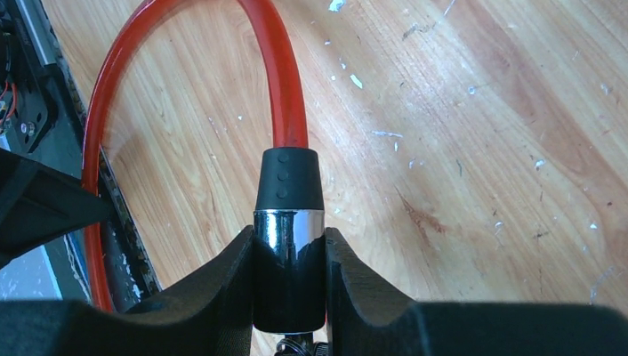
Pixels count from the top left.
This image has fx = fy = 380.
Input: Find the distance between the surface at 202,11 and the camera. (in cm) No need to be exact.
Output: 24
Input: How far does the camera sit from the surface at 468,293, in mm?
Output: 167
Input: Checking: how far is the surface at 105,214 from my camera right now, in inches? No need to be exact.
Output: 12
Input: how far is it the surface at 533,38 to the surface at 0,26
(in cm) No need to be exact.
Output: 45
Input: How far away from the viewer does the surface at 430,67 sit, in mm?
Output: 170
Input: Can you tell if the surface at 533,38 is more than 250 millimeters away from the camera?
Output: No.
